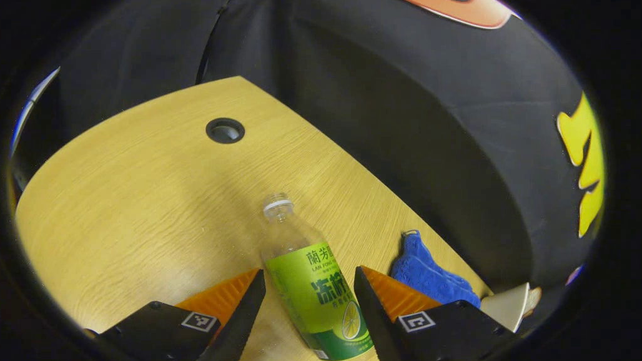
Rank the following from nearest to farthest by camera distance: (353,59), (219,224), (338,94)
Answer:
(219,224) < (353,59) < (338,94)

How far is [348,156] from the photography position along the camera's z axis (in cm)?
32.6

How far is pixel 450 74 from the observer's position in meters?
0.181

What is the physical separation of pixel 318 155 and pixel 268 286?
0.679 ft

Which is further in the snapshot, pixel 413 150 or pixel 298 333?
pixel 413 150

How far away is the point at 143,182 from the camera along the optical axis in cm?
13.9

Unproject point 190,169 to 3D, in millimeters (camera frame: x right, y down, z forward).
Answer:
(-137, -14, 177)

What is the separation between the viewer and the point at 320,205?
0.759ft

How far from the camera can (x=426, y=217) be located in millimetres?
324

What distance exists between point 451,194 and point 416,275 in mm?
156

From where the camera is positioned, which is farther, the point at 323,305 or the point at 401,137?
the point at 401,137

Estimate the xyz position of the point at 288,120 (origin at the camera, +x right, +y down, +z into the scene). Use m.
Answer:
(-0.052, -0.113, 0.312)

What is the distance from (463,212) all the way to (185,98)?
19.54 inches

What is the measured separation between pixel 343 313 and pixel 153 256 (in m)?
0.159

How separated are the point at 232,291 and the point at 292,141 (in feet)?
0.772

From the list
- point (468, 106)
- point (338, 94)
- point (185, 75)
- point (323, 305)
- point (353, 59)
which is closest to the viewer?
point (323, 305)

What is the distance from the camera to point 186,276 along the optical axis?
0.115 m

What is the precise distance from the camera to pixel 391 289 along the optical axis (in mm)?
101

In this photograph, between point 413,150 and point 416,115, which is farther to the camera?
point 413,150

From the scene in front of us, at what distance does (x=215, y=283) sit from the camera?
12.5cm

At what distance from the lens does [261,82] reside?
1.136 feet

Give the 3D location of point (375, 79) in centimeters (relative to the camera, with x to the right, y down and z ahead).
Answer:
(7.8, -16.2, 24.2)

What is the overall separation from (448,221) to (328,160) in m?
0.245
